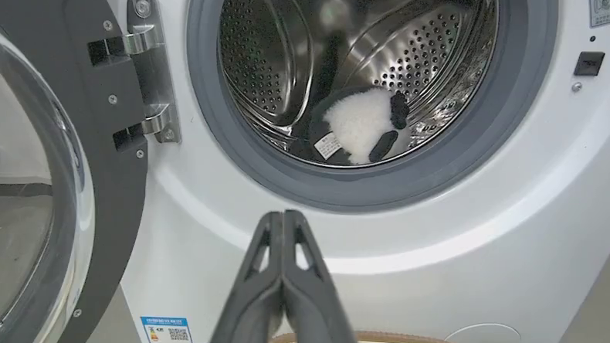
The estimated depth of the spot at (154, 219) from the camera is 0.428 meters.
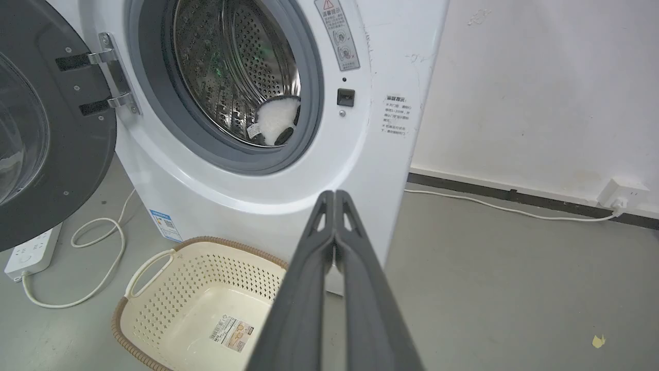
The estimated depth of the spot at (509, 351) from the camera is 0.514 meters.
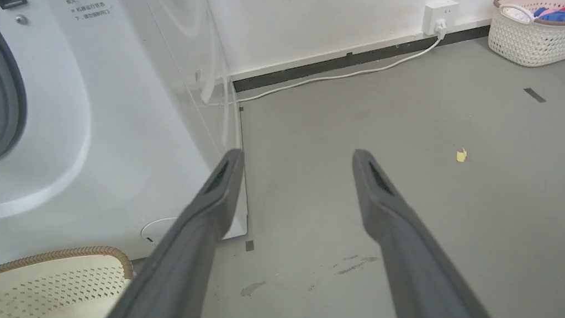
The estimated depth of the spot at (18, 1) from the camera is 0.218 meters.
